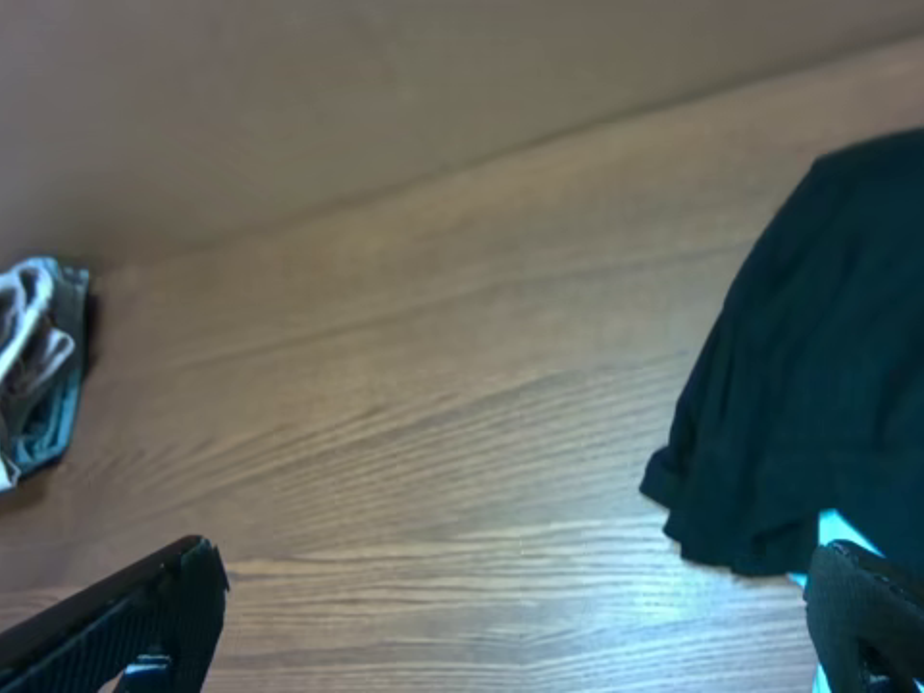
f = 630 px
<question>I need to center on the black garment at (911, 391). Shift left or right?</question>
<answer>right</answer>
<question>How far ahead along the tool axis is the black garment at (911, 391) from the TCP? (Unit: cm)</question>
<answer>27.2 cm</answer>
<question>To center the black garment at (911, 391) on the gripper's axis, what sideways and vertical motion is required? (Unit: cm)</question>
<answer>right by 24.8 cm; down by 11.8 cm</answer>
